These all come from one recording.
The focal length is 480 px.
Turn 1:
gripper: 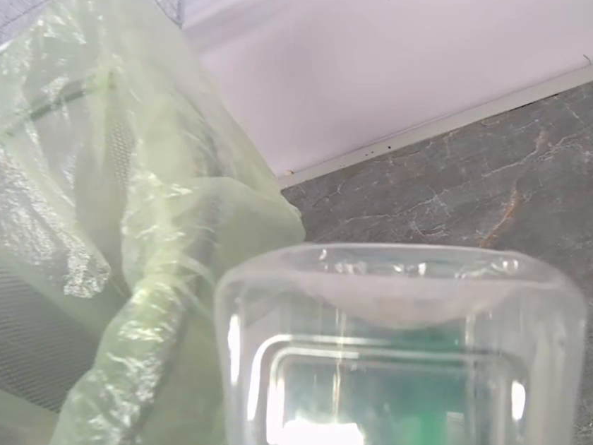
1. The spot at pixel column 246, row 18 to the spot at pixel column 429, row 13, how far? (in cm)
18 centimeters or so.
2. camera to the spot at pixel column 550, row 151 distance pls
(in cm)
Roughly 44 centimeters from the viewpoint.
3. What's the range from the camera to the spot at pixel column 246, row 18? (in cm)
Close to 49 centimeters.
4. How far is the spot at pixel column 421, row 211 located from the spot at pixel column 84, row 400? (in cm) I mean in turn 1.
I'd say 39 centimeters.
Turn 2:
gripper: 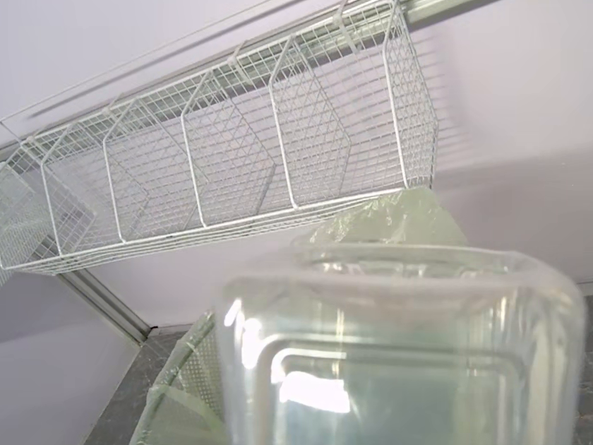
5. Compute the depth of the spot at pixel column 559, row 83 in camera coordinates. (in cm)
45 centimeters, roughly.
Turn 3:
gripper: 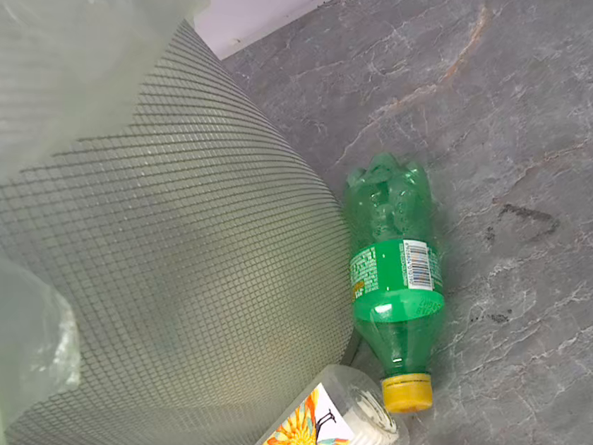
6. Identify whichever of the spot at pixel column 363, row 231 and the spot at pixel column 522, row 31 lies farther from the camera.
It would be the spot at pixel column 522, row 31.
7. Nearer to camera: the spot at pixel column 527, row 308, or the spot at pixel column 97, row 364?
The spot at pixel column 97, row 364 is in front.
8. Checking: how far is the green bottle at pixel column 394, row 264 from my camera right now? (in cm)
It's about 29 centimeters away.
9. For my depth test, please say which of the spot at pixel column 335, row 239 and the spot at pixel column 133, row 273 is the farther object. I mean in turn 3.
The spot at pixel column 335, row 239 is the farther one.
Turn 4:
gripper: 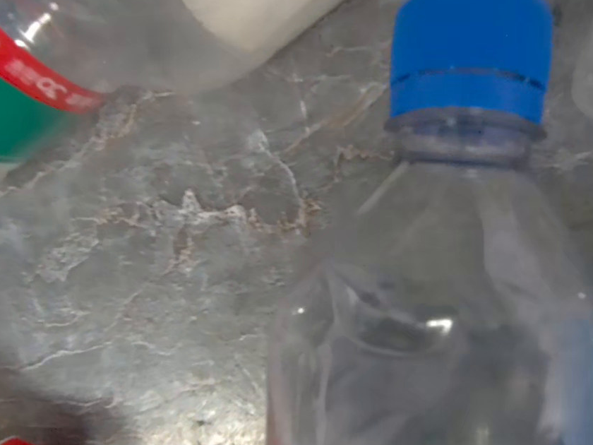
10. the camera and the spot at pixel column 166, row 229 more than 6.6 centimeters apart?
Yes
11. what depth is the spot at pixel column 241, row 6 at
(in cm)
Looks like 10 centimeters.
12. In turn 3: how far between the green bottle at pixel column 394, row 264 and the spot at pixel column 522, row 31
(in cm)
I'd say 22 centimeters.
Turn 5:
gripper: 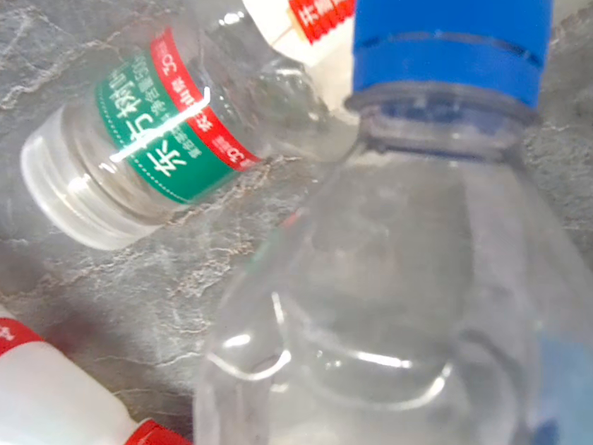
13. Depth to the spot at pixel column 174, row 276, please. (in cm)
19 centimeters, roughly.
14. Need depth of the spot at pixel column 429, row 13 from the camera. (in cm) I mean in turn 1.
Its depth is about 47 centimeters.
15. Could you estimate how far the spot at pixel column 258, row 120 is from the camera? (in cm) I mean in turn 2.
I'd estimate 59 centimeters.
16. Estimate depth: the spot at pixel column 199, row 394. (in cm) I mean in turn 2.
It's roughly 40 centimeters from the lens.
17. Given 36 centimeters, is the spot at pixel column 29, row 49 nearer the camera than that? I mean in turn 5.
Yes
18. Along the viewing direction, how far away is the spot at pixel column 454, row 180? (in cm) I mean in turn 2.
About 56 centimeters.
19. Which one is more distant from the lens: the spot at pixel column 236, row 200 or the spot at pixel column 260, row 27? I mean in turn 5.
My answer is the spot at pixel column 236, row 200.
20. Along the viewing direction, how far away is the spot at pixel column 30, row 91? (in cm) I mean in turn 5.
It's roughly 21 centimeters from the lens.
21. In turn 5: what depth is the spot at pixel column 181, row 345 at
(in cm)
Its depth is about 18 centimeters.
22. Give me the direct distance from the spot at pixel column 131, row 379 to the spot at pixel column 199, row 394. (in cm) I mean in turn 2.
Estimated: 59 centimeters.
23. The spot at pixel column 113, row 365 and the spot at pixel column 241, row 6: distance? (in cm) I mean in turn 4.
They're about 10 centimeters apart.
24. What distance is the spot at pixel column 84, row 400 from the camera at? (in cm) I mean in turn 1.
About 17 centimeters from the camera.
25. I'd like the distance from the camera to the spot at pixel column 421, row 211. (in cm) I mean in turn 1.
Around 49 centimeters.
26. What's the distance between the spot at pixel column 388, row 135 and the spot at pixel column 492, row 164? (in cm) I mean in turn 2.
It comes to 12 centimeters.
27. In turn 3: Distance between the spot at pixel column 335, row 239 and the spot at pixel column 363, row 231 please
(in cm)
Somewhere around 3 centimeters.
